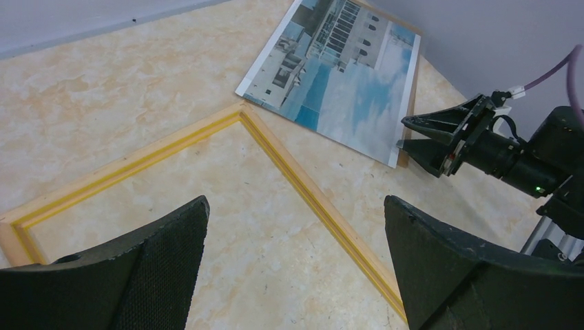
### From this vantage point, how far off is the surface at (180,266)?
0.111 m

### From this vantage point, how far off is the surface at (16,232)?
0.320 m

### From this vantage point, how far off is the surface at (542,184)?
0.382 m

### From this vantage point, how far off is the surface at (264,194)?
0.430 m

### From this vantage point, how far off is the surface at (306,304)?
0.378 m

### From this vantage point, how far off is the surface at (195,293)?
0.351 m

